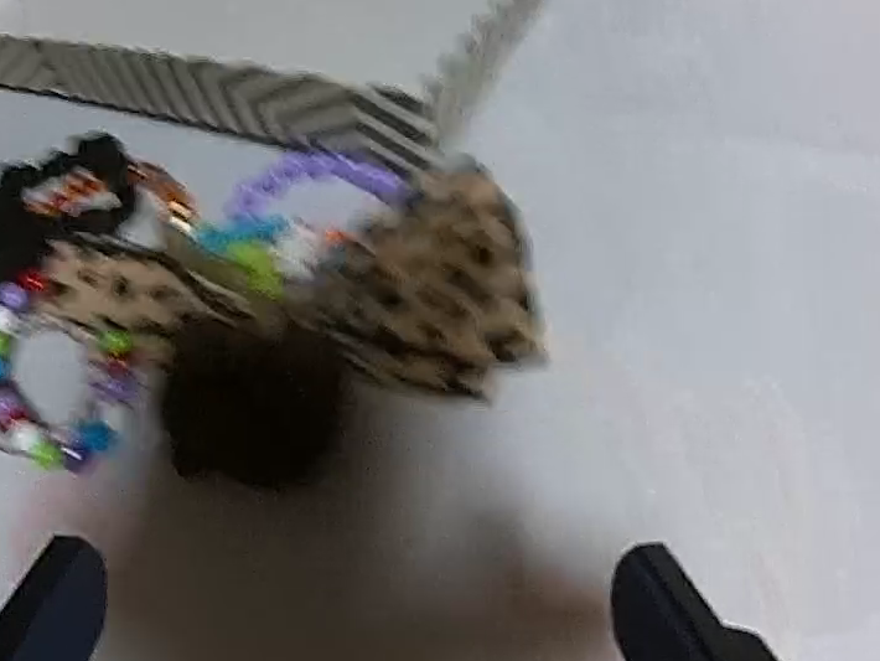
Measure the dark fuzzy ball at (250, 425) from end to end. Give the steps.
Actual size: about 4.1 cm
Endpoints: (242, 486), (265, 327)
Apparent size = sqrt((265 - 242)^2 + (486 - 327)^2) = 161 px
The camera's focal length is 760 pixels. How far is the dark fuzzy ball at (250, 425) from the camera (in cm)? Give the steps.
Depth = focal length * actual size / apparent size = 760 * 4.1 / 161 = 19.4 cm
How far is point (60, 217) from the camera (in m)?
0.266
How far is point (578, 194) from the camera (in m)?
0.241
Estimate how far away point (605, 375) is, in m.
0.208
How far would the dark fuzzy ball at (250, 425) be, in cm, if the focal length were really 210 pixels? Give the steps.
Depth = focal length * actual size / apparent size = 210 * 4.1 / 161 = 5.3 cm
